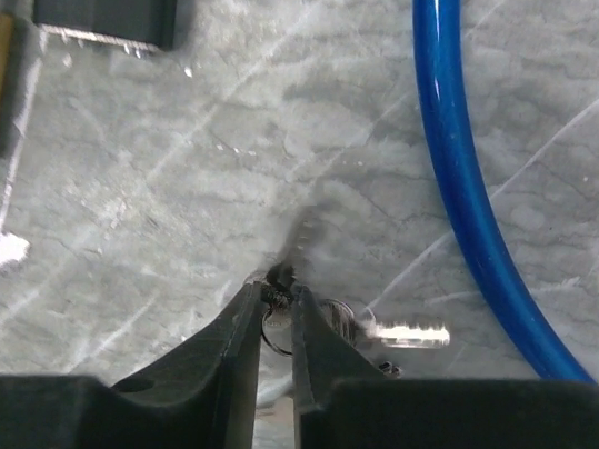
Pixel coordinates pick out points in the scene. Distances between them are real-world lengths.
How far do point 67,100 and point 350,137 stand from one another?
0.086 m

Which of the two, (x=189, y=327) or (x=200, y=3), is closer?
(x=200, y=3)

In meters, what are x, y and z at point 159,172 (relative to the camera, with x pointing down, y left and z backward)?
(-0.016, 0.043, -0.149)

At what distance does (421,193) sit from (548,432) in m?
0.119

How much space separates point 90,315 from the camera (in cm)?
16.3

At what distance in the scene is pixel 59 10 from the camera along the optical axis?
11.9 centimetres

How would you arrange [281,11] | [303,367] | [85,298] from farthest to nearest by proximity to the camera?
[85,298] > [281,11] > [303,367]

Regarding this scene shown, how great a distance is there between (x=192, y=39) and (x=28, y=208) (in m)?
0.076

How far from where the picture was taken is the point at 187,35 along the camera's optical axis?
0.453ft

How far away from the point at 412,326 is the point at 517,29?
0.092 metres

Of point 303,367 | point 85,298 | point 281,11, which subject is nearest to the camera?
point 303,367

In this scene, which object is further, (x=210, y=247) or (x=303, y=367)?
(x=210, y=247)

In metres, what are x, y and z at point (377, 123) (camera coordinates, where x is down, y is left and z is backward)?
(-0.029, -0.023, -0.141)

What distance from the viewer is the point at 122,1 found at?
0.391 ft

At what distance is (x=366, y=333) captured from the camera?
0.158 m

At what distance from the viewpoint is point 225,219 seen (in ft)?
0.497

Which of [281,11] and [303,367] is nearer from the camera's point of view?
[303,367]

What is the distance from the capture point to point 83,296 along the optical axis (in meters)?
0.161

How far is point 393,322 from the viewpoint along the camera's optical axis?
0.514ft

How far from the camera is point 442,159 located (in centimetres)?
13.5

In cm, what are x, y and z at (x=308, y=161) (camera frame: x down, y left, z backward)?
(-1.9, -0.3, -14.5)

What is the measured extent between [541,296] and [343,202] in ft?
0.227

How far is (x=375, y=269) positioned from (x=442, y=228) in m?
0.024
